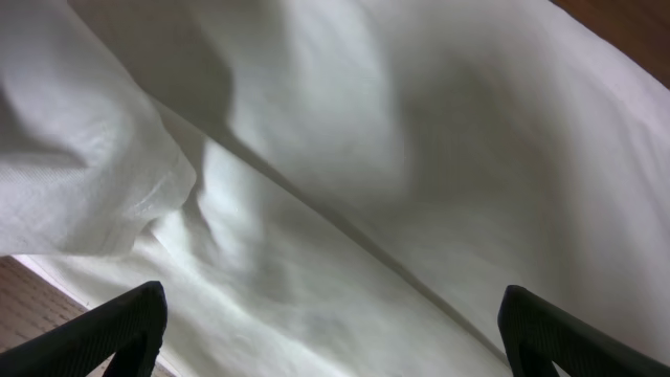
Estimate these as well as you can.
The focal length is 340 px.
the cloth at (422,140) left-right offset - Right: 4.9 cm.
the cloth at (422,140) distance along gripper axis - 10.9 cm.
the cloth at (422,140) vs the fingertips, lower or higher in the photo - Higher.
